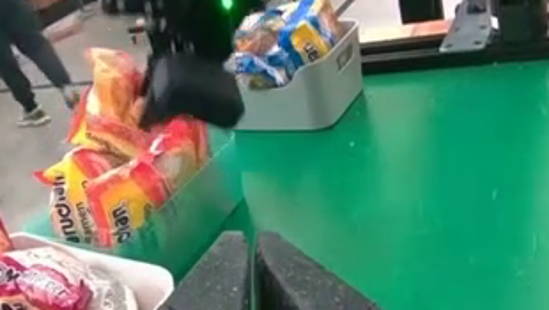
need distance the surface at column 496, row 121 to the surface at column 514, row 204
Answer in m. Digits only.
0.134
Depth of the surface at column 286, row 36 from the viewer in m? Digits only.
0.593
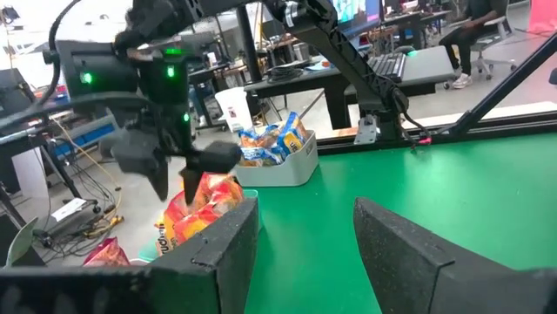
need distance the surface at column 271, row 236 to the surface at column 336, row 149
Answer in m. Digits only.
0.312
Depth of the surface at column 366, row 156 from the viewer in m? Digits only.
0.649
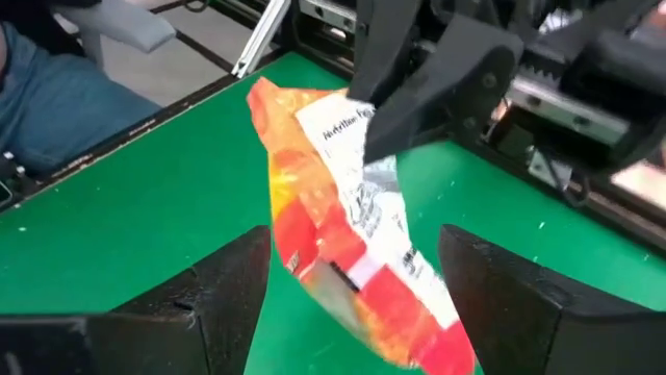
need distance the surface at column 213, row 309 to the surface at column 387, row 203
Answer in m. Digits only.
0.071
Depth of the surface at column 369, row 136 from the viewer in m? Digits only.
0.121
